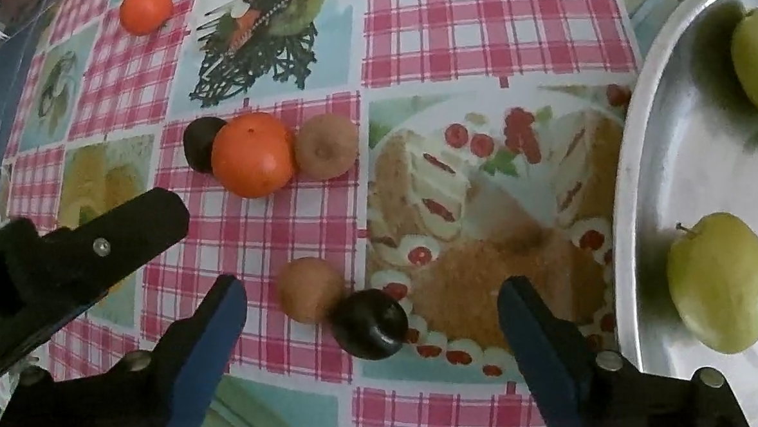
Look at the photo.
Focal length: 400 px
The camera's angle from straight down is 18°.
